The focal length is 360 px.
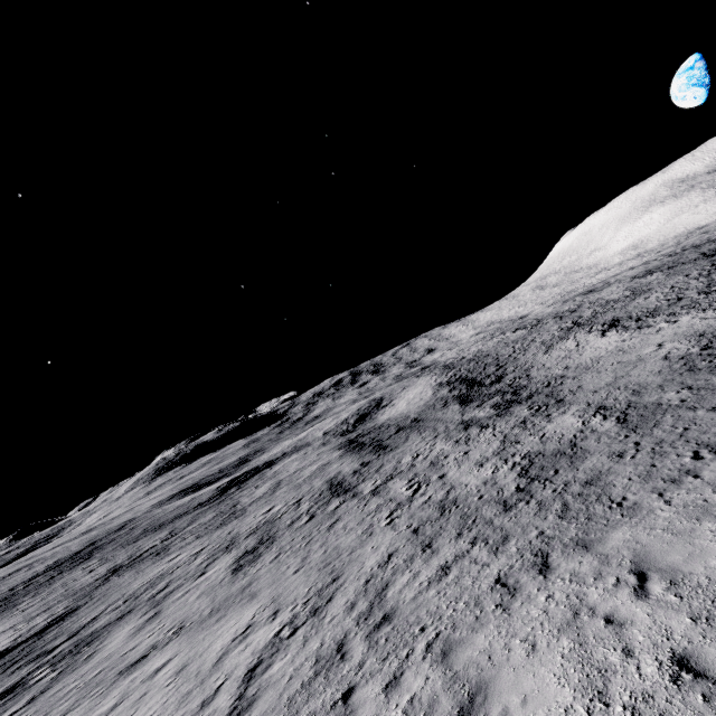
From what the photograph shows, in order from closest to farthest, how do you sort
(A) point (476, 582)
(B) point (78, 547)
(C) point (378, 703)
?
(C) point (378, 703), (A) point (476, 582), (B) point (78, 547)

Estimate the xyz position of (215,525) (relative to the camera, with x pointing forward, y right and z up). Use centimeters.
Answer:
(3275, -1305, -1530)

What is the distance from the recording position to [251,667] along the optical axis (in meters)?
9.95

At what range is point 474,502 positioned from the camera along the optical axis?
46.9 feet

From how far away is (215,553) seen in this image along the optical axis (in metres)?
24.6

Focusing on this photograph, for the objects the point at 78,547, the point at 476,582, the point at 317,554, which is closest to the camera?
the point at 476,582

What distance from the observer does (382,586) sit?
36.2 feet

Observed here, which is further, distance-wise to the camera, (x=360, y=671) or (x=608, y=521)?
(x=608, y=521)

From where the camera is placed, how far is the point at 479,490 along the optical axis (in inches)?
606

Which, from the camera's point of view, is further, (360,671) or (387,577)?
(387,577)

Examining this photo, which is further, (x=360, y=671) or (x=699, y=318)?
(x=699, y=318)

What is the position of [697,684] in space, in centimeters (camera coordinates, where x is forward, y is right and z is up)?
(437, 414, -398)

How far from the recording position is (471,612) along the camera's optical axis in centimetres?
789

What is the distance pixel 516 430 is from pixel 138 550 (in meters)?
37.6

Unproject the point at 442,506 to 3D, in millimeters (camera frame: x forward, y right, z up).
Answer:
(15445, 3644, -6395)

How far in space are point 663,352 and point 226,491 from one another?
4944 cm

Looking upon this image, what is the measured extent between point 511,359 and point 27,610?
58.3 meters

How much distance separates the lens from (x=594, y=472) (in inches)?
487

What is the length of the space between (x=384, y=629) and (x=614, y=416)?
49.2 feet

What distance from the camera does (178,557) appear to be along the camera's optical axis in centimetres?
2766

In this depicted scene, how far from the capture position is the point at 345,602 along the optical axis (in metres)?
11.1

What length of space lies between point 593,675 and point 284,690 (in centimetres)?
669

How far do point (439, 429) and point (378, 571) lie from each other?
68.8 feet
